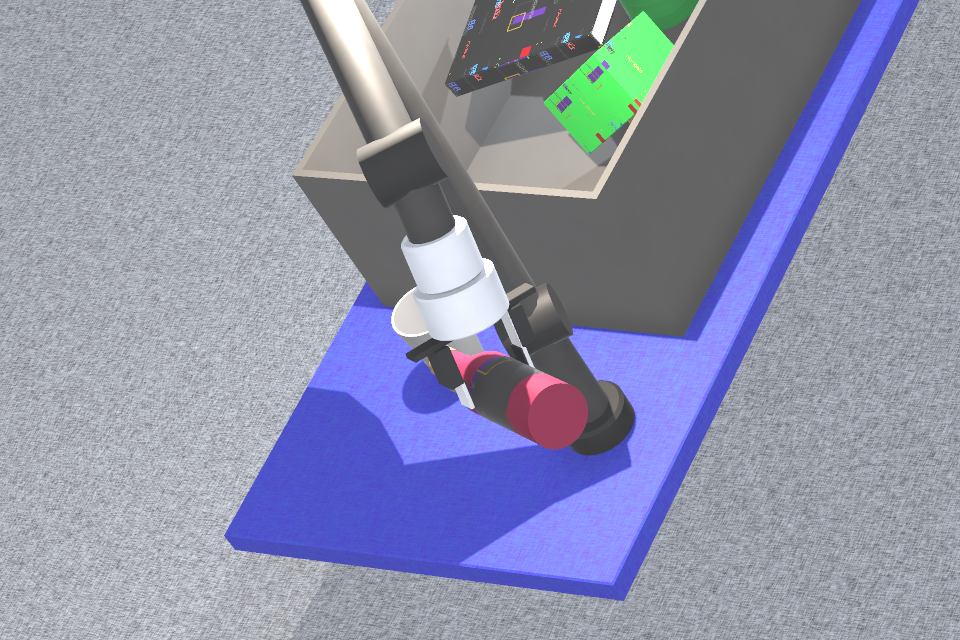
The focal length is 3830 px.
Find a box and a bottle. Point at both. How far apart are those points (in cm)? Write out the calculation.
Box: pixel (611, 83), depth ≈ 401.3 cm
Bottle: pixel (523, 398), depth ≈ 338.1 cm
Offset across the image ≈ 33.2 cm
Depth offset = 401.3 − 338.1 = 63.2 cm
Straight-line distance = √(offset across the image² + depth offset²) = √(33.2² + 63.2²) = 71.4 cm
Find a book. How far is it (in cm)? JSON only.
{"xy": [525, 38], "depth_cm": 411.8}
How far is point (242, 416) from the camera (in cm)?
566.5
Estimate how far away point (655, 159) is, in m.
3.911
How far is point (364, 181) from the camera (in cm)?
401.7
